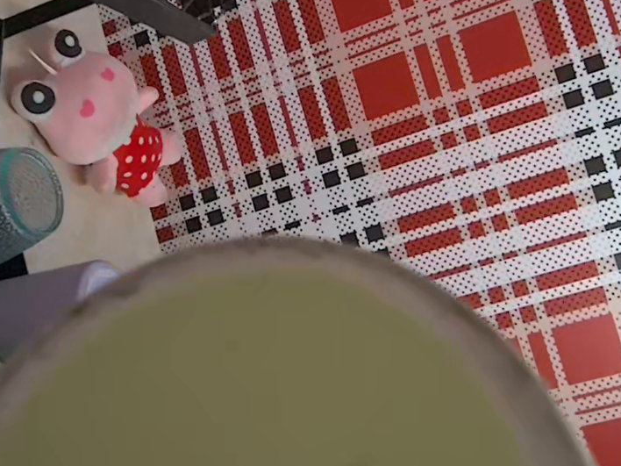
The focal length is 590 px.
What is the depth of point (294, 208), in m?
0.793
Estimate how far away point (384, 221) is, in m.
0.767
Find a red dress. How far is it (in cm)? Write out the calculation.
Location: (143, 150)
Endpoints: (116, 189), (158, 130)
Span in pixels = √((158 − 116)² + (189 − 130)²) = 72 px
Physical span ≈ 7.7 cm
Distance = focal length × physical span / span in pixels = 590 × 7.7 / 72 = 63.1 cm
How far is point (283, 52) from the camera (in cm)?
79.1
